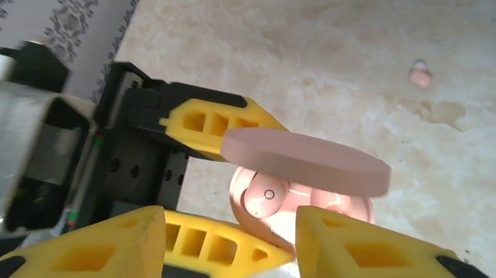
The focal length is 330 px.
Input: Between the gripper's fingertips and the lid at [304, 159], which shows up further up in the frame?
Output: The lid at [304, 159] is further up in the frame.
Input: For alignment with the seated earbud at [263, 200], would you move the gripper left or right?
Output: Right.
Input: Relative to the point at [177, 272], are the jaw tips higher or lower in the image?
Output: In the image, the jaw tips appear higher than the point at [177, 272].
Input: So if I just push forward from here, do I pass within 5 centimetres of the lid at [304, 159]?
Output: Yes.
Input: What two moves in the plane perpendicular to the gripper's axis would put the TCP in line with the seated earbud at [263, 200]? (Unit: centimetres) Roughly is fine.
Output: Right 1 centimetre and down 2 centimetres.
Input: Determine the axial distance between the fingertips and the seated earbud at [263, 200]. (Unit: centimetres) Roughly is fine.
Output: 3 centimetres.
